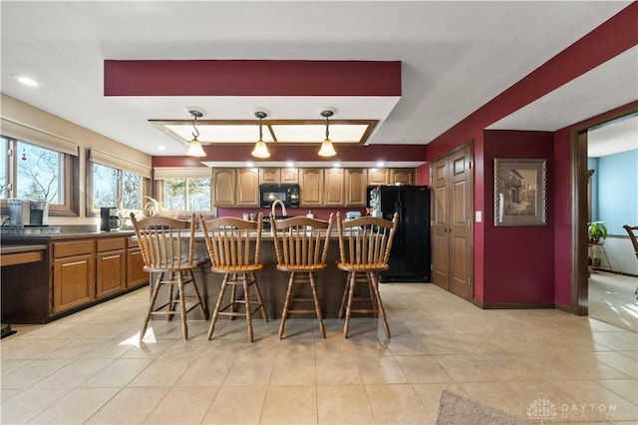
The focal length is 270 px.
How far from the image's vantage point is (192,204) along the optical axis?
18.0ft

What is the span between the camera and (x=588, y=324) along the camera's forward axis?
2.64m

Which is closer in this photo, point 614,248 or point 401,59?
point 401,59

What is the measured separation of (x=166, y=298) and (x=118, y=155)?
3006 mm

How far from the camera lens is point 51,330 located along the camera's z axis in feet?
8.23

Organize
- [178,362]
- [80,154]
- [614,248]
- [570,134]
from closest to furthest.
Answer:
[178,362], [570,134], [80,154], [614,248]

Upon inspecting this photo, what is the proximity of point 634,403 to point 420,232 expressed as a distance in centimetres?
308

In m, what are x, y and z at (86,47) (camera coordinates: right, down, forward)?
(-1.75, -1.24, 2.07)

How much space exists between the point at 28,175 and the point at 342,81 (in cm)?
374

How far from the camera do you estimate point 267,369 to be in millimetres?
1829

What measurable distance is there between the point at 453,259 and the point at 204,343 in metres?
3.25

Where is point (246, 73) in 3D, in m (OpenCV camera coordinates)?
(-0.61, -1.17, 2.30)

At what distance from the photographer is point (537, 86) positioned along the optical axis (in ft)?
7.63

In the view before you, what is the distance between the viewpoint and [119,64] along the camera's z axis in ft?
7.39

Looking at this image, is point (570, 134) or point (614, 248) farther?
point (614, 248)

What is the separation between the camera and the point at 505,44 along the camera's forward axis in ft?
6.54

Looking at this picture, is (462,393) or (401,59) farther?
(401,59)

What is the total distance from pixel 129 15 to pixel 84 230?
322 cm

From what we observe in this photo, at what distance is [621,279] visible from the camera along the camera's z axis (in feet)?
15.1

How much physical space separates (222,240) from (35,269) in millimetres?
2005

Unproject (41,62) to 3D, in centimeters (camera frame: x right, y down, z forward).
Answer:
(-228, -123, 226)

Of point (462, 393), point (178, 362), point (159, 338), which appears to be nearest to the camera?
point (462, 393)

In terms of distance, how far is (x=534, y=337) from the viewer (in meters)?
2.33
